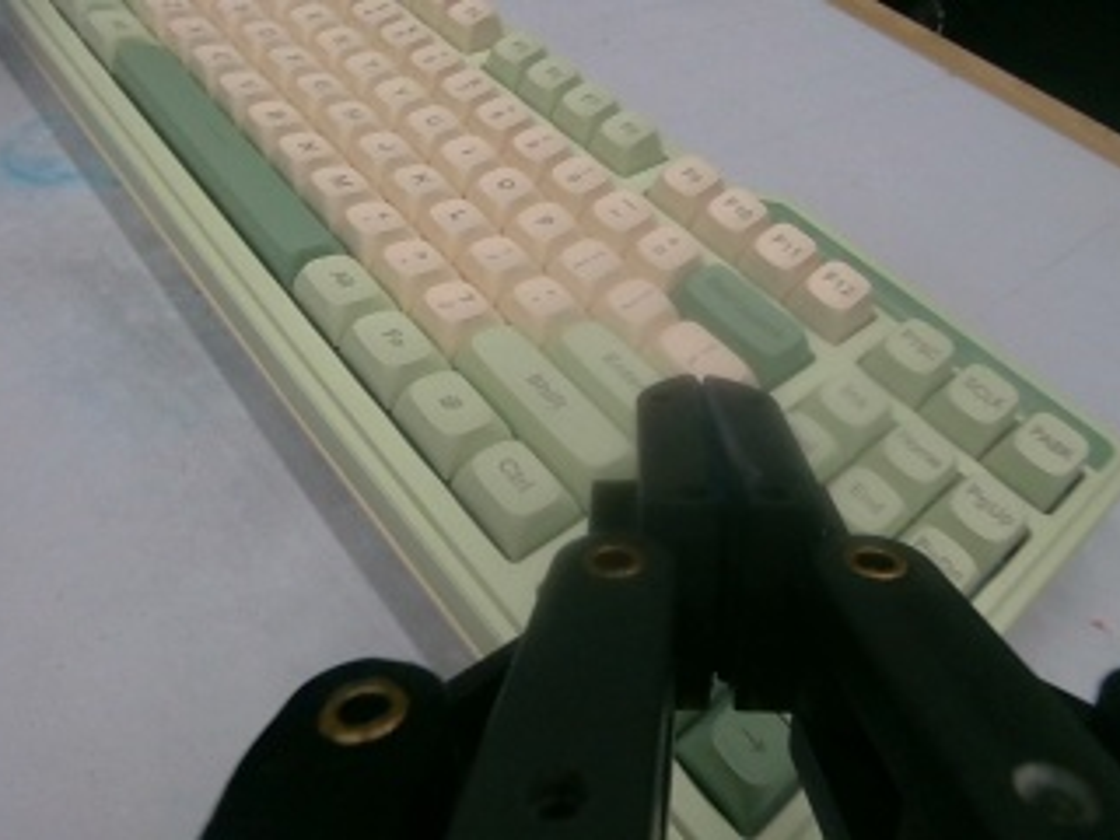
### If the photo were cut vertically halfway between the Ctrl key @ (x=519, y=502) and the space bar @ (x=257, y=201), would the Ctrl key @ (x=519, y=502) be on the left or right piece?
right

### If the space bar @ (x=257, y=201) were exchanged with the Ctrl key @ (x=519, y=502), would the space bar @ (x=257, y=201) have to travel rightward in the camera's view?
yes

